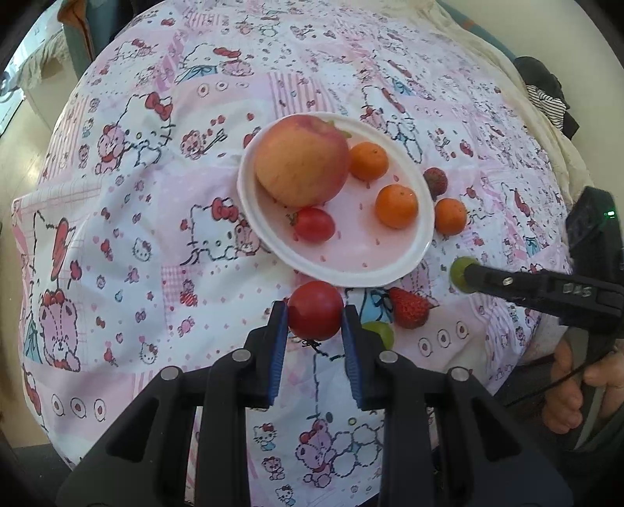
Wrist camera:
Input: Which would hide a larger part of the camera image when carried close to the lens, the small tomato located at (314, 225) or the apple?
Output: the apple
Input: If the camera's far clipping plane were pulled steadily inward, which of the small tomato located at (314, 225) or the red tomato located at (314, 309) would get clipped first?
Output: the small tomato
